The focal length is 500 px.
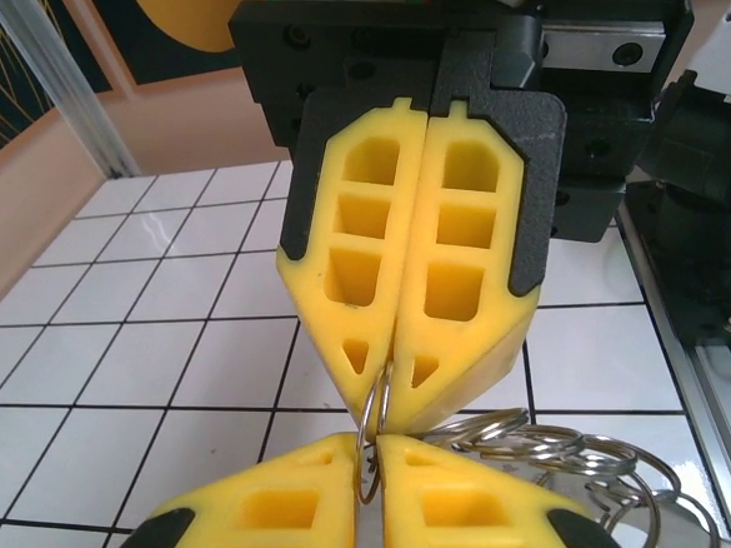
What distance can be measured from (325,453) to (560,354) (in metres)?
0.342

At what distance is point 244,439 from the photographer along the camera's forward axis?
387mm

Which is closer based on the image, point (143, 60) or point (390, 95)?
point (390, 95)

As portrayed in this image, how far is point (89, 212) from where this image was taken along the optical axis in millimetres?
710

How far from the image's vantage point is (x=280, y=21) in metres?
0.113

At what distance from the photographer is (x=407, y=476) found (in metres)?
0.074

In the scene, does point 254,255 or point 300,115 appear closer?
point 300,115

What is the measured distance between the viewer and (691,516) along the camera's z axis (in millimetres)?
287

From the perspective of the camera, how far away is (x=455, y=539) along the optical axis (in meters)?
0.059

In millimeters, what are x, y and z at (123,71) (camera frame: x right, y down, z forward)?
(-360, -299, 727)

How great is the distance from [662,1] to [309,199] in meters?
0.088

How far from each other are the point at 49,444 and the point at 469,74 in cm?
47.6

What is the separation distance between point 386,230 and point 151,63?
2.470 ft

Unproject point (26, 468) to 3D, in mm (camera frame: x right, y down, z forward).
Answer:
(-284, 163, 408)

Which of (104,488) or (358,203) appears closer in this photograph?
(358,203)

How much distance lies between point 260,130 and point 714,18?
605 mm

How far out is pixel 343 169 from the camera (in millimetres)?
100

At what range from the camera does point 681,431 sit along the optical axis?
12.71 inches

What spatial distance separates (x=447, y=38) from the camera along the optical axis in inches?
4.06

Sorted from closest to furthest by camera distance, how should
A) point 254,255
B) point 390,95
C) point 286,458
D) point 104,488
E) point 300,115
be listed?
point 286,458 → point 390,95 → point 300,115 → point 104,488 → point 254,255

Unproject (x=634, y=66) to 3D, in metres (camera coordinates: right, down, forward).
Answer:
(0.063, -0.048, 0.115)

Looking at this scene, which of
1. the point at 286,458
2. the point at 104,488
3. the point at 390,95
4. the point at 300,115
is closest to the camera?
the point at 286,458

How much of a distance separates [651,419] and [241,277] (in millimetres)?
394
